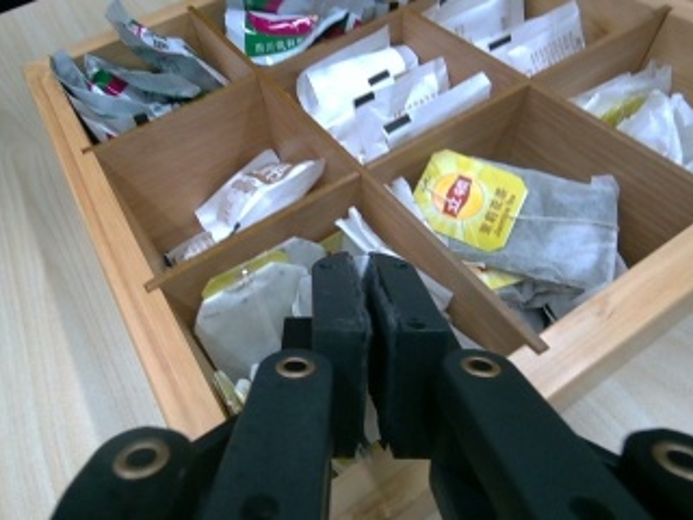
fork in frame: no
yellow tag (x, y): (473, 200)
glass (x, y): glass not visible
